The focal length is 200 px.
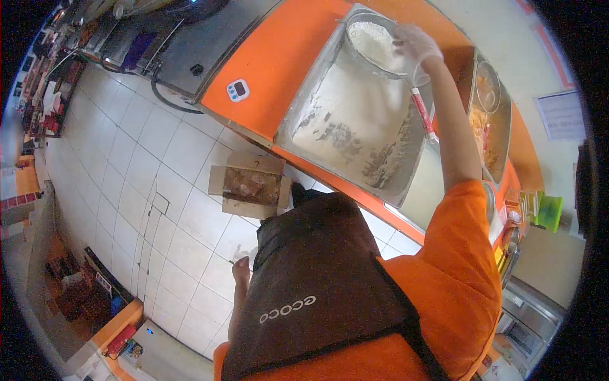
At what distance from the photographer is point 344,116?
532 mm

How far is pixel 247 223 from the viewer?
4.891 ft

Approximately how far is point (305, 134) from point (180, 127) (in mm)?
1357

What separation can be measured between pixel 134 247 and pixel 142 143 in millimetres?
1095

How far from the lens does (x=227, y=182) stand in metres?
1.18

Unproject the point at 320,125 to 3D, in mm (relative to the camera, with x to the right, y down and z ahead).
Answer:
(76, -183, 533)

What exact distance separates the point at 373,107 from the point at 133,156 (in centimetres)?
201.7

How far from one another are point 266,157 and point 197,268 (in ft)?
3.88

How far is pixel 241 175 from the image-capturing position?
1.21 metres

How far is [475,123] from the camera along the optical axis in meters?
0.55

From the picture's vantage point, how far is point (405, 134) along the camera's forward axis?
1.620ft

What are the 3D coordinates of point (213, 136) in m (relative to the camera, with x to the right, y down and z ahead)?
(-0.620, -0.414, 1.388)

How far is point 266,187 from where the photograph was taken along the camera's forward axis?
1205 millimetres

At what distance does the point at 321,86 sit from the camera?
51.8 cm

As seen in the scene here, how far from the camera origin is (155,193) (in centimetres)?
144.3

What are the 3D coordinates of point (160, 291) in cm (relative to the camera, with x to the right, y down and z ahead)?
(-138.5, 106.0, 147.9)
